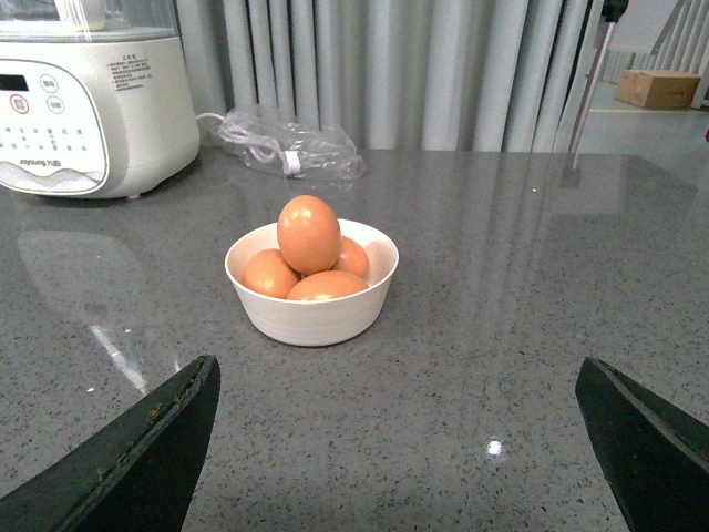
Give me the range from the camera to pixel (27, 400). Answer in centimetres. ~25.1 centimetres
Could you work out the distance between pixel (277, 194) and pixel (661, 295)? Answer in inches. ~15.8 inches
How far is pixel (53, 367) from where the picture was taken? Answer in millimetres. ~275 millimetres
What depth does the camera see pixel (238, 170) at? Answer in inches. ~23.8 inches
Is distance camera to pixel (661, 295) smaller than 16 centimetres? No
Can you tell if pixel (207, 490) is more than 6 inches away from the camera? Yes
